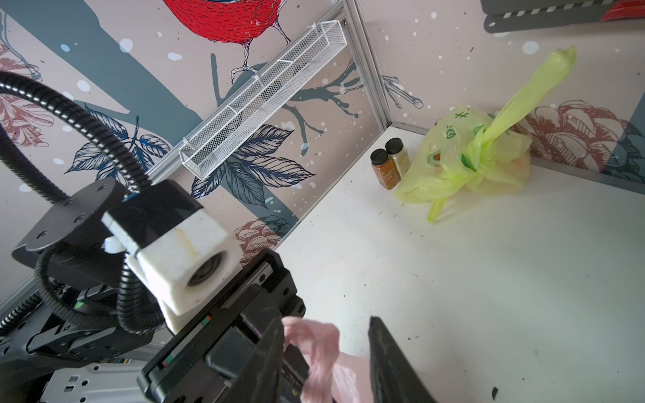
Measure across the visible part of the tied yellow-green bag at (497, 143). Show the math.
Real size ~ 13.9 cm
Edge pixels: (478, 110), (522, 186)
Apparent size = sqrt((522 - 478)**2 + (186 - 110)**2) = 88 px
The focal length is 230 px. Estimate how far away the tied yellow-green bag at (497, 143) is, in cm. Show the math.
Distance from the camera = focal length * real size / apparent size = 230 * 13.9 / 88 = 36.3 cm
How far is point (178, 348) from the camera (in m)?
0.133
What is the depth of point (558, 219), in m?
0.412
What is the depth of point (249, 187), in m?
0.668
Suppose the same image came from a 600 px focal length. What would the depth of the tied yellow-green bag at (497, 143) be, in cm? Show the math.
Distance from the camera = focal length * real size / apparent size = 600 * 13.9 / 88 = 94.8 cm
